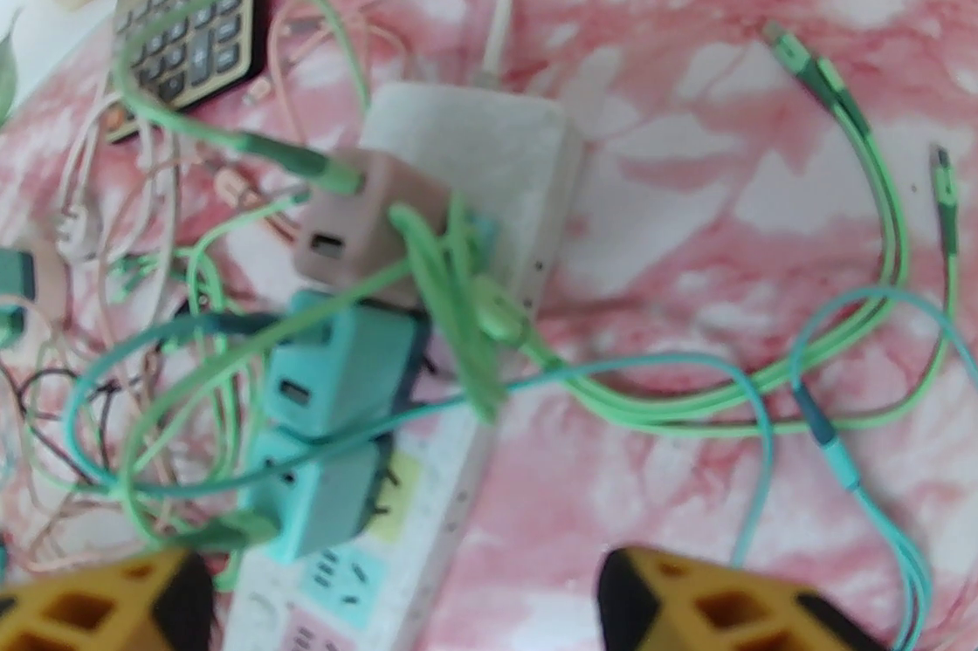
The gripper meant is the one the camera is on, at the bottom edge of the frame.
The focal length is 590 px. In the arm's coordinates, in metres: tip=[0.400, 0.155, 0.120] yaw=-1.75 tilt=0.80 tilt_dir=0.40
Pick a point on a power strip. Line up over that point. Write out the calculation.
Power strip: pixel (370, 649)
Where the gripper would land: (577, 490)
Offset right in the image ~ -0.070 m
Offset up in the image ~ -0.066 m
Image right, in the arm's axes = (cos(yaw), sin(yaw)) = (cos(-1.75), sin(-1.75)) = (-0.178, -0.984)
Image up, in the arm's axes = (-sin(yaw), cos(yaw)) = (0.984, -0.178)
Move = offset right * image right + offset up * image up = -0.070 * (-0.178, -0.984) + (-0.066) * (0.984, -0.178) = (-0.052, 0.081) m
New position = tip + move = (0.400, 0.155) + (-0.052, 0.081) = (0.348, 0.236) m
Length of the move = sqrt((-0.052)**2 + 0.081**2) = 0.096 m
Already lined up (within 0.02 m)? 0.096 >= 0.02, so no
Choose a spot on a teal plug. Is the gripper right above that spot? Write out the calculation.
Teal plug: pixel (335, 379)
Where the gripper would land: (577, 490)
Offset right in the image ~ -0.048 m
Offset up in the image ~ 0.039 m
Image right, in the arm's axes = (cos(yaw), sin(yaw)) = (cos(-1.75), sin(-1.75)) = (-0.178, -0.984)
Image up, in the arm's axes = (-sin(yaw), cos(yaw)) = (0.984, -0.178)
Move = offset right * image right + offset up * image up = -0.048 * (-0.178, -0.984) + 0.039 * (0.984, -0.178) = (0.047, 0.040) m
New position = tip + move = (0.400, 0.155) + (0.047, 0.040) = (0.447, 0.195) m
Length of the move = sqrt(0.047**2 + 0.040**2) = 0.062 m
Lined up (within 0.02 m)? 0.062 >= 0.02, so no
